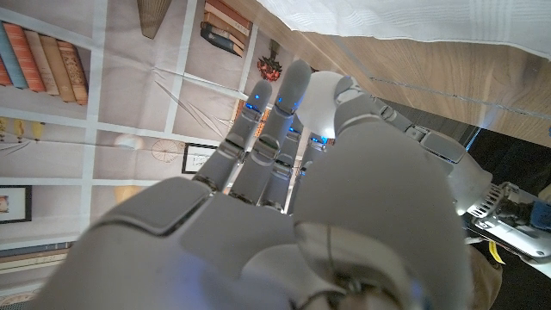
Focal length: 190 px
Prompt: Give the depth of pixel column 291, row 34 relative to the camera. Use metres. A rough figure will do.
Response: 0.49 m

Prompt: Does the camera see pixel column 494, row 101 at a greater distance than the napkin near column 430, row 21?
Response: yep

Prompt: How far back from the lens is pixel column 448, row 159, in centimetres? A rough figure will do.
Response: 26 cm

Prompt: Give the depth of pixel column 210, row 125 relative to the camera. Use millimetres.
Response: 562 mm

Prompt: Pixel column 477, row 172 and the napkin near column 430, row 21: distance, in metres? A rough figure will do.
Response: 0.18 m

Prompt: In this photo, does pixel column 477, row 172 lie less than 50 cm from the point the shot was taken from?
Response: yep

